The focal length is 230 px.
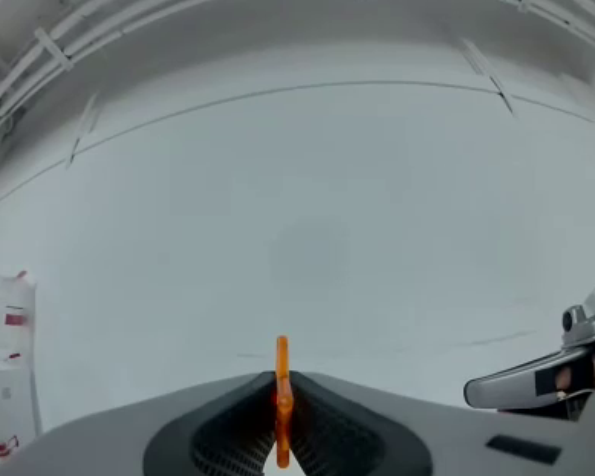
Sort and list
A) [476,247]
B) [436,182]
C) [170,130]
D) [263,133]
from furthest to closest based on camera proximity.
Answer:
[170,130] > [263,133] > [436,182] > [476,247]

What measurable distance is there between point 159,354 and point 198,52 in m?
1.765

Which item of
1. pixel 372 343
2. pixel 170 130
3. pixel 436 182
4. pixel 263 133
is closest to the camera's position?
pixel 372 343

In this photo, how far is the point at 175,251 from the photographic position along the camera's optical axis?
2.554 ft

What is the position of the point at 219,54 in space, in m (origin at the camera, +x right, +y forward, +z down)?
(-0.456, 1.201, -1.153)

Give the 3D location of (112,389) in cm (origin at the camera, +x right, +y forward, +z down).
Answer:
(-72.1, 62.5, 58.2)

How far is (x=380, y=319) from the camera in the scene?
2.096ft

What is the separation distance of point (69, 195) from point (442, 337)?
1.881 m

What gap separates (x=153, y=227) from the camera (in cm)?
82.4

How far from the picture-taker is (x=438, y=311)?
62.8 cm

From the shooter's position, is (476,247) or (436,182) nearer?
(476,247)

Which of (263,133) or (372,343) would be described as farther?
(263,133)

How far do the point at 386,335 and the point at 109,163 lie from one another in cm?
149.4

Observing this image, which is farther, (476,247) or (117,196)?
(117,196)

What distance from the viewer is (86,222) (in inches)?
35.19

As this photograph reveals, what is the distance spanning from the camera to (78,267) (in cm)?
82.0

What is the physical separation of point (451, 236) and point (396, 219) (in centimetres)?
19.6

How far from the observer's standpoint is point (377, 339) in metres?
0.620

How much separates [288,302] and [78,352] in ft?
3.204

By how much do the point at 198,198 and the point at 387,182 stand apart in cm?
69.5

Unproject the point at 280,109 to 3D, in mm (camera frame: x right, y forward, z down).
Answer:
(-66, 943, -558)

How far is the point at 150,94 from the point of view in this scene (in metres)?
1.161

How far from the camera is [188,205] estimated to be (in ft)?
2.736
